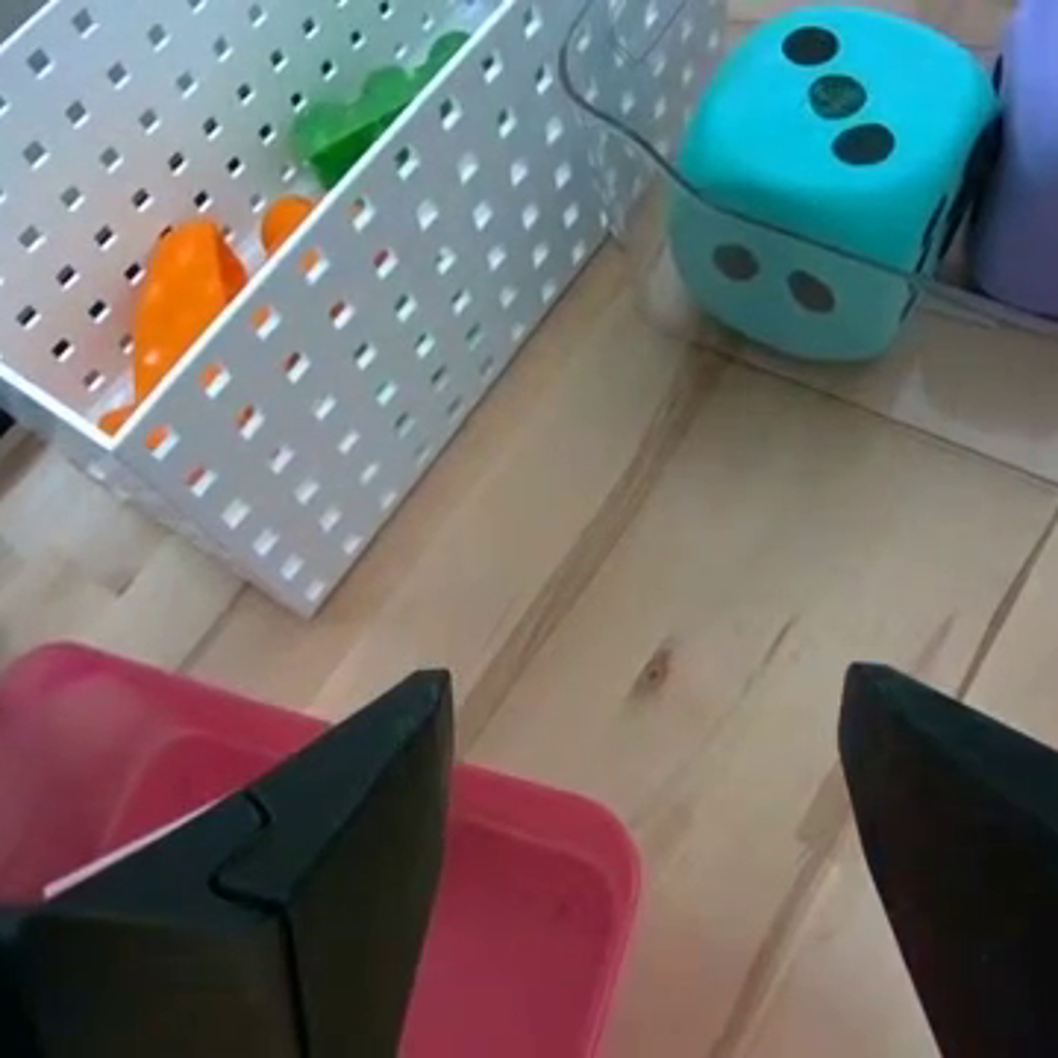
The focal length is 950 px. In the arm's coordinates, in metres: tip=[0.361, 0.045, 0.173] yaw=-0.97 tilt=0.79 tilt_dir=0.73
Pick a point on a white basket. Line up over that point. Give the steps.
White basket: at (110, 130)
Spot straight below the gripper: (688, 870)
Gap right in the image ~ -0.186 m
Gap up in the image ~ 0.239 m
Image right, in the arm's axes = (cos(yaw), sin(yaw)) = (cos(-0.97), sin(-0.97)) = (0.565, -0.825)
Image up, in the arm's axes = (-sin(yaw), cos(yaw)) = (0.825, 0.565)
Move = gap right * image right + gap up * image up = -0.186 * (0.565, -0.825) + 0.239 * (0.825, 0.565) = (0.092, 0.288) m
Target = tip + move = (0.361, 0.045) + (0.092, 0.288) = (0.453, 0.333) m
Distance to move = sqrt(0.092**2 + 0.288**2) = 0.302 m
Lined up before the move (within 0.02 m)? 0.302 >= 0.02, so no
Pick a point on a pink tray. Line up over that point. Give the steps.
Pink tray: at (110, 745)
Spot straight below the gripper: (688, 870)
Gap right in the image ~ -0.185 m
Gap up in the image ~ 0.040 m
Image right, in the arm's axes = (cos(yaw), sin(yaw)) = (cos(-0.97), sin(-0.97)) = (0.565, -0.825)
Image up, in the arm's axes = (-sin(yaw), cos(yaw)) = (0.825, 0.565)
Move = gap right * image right + gap up * image up = -0.185 * (0.565, -0.825) + 0.040 * (0.825, 0.565) = (-0.072, 0.175) m
Target = tip + move = (0.361, 0.045) + (-0.072, 0.175) = (0.289, 0.220) m
Distance to move = sqrt((-0.072)**2 + 0.175**2) = 0.189 m
Lined up before the move (within 0.02 m)? 0.189 >= 0.02, so no
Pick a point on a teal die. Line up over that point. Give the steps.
Teal die: at (836, 145)
Spot straight below the gripper: (688, 870)
Gap right in the image ~ 0.055 m
Gap up in the image ~ 0.190 m
Image right, in the arm's axes = (cos(yaw), sin(yaw)) = (cos(-0.97), sin(-0.97)) = (0.565, -0.825)
Image up, in the arm's axes = (-sin(yaw), cos(yaw)) = (0.825, 0.565)
Move = gap right * image right + gap up * image up = 0.055 * (0.565, -0.825) + 0.190 * (0.825, 0.565) = (0.188, 0.062) m
Target = tip + move = (0.361, 0.045) + (0.188, 0.062) = (0.549, 0.107) m
Distance to move = sqrt(0.188**2 + 0.062**2) = 0.198 m
Lined up before the move (within 0.02 m)? 0.198 >= 0.02, so no
